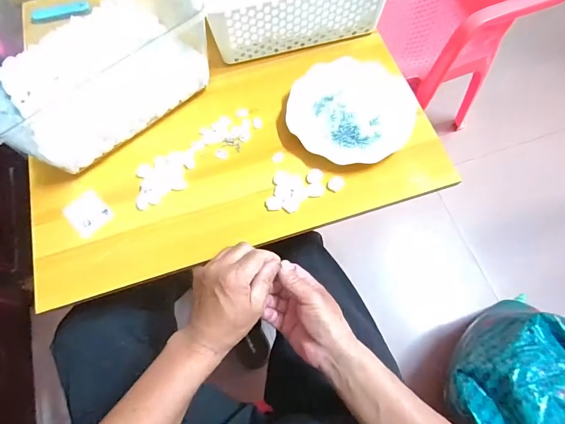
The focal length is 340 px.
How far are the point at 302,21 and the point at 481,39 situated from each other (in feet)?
1.741

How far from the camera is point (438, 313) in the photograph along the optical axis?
1093 mm

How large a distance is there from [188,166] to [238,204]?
0.098 meters

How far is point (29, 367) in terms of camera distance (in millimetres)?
817

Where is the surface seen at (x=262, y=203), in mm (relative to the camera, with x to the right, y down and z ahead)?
(-27, -12, 477)

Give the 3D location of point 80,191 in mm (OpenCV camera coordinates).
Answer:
(-290, -29, 489)

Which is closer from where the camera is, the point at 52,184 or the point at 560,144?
the point at 52,184

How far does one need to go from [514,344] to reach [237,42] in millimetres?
723

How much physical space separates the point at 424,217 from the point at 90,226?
97.1 cm

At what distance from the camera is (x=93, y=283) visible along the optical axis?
17.58 inches

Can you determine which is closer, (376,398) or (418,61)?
(376,398)

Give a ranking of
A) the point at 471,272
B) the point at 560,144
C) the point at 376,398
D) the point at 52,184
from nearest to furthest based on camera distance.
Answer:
the point at 376,398, the point at 52,184, the point at 471,272, the point at 560,144

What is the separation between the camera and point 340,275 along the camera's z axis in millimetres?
558

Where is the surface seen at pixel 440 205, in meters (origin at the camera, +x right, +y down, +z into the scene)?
(0.494, -0.020, 1.068)

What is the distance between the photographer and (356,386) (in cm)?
36.0

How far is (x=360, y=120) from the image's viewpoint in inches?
20.43

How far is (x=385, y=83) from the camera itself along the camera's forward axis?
0.536m

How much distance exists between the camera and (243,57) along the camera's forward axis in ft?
1.817

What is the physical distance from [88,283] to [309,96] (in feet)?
1.347

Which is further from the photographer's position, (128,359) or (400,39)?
(400,39)

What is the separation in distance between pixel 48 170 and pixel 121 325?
249 millimetres

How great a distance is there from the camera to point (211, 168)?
50.4 centimetres

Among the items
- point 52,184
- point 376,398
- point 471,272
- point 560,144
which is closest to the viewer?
point 376,398
